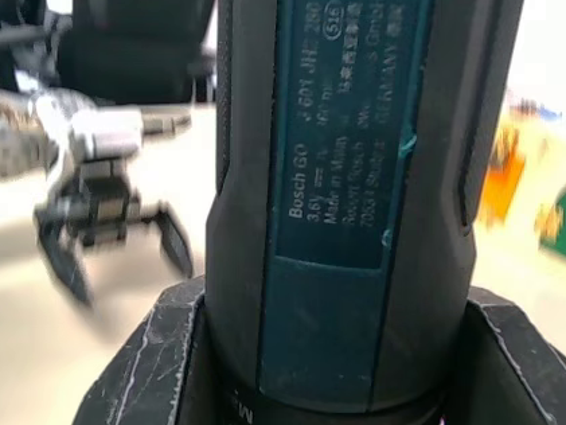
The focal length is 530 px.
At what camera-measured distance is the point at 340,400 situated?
2.65 inches

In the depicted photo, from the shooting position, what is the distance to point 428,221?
61mm

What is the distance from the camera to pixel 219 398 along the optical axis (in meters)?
0.08

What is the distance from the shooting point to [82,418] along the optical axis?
6.0 cm

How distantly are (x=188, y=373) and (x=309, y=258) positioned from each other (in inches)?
0.77

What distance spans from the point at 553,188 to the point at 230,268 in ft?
1.54

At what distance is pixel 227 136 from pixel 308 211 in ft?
0.04

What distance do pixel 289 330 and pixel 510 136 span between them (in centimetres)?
48.1

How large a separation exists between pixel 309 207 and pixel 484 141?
22 mm

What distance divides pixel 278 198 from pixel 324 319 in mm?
16

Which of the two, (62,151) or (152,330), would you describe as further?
(62,151)

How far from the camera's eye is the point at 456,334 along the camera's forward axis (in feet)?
0.24

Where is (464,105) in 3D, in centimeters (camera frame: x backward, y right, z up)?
(-5.9, 2.0, 1.2)

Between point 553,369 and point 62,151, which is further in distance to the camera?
point 62,151

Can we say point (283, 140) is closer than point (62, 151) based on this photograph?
Yes

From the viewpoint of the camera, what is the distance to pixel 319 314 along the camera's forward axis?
2.50 inches

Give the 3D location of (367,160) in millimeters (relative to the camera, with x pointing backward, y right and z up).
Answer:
(-59, 9, 6)

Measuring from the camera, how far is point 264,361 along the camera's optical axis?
68 mm

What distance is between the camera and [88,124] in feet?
1.16

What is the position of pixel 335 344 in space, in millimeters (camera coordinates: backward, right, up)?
(-65, 6, -16)

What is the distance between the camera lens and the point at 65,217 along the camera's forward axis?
36.3 centimetres
